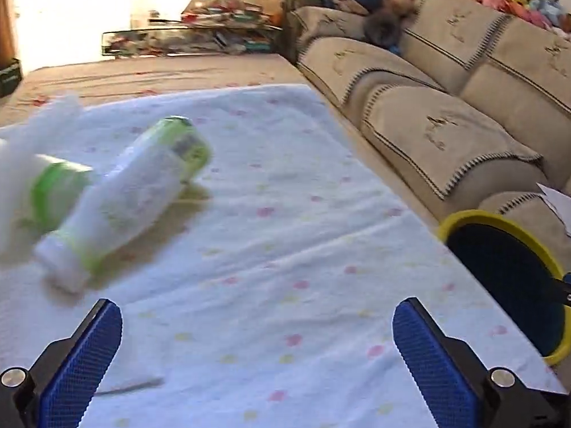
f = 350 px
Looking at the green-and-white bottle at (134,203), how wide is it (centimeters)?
Roughly 4.8 cm.
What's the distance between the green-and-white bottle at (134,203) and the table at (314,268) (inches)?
Around 5.2 in.
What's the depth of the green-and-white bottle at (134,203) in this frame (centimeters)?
Roughly 21.9 cm from the viewpoint.
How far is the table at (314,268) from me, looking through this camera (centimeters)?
Around 24.9 cm.
